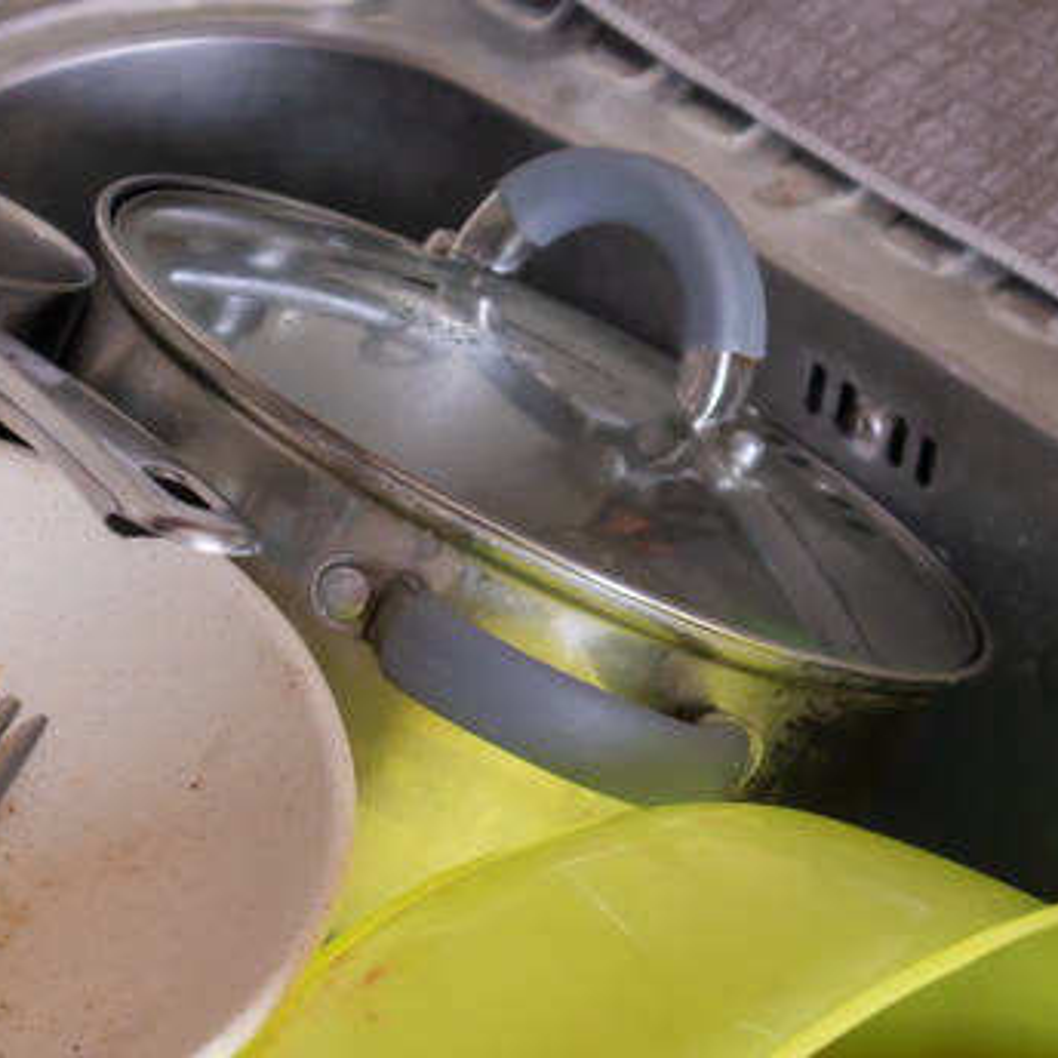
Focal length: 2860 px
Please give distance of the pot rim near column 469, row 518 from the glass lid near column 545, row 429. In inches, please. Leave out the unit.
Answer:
4.0
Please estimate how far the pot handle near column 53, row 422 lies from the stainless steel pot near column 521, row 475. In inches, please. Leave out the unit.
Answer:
5.4
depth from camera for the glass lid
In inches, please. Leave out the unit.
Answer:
29.9
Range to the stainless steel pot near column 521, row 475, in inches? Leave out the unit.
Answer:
29.2
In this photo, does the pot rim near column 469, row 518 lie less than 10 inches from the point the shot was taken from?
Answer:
no
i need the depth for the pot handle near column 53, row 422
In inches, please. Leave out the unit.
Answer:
26.4
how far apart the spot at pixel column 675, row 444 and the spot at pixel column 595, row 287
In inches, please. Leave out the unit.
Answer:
6.6
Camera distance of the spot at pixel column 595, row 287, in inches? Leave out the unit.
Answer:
36.3
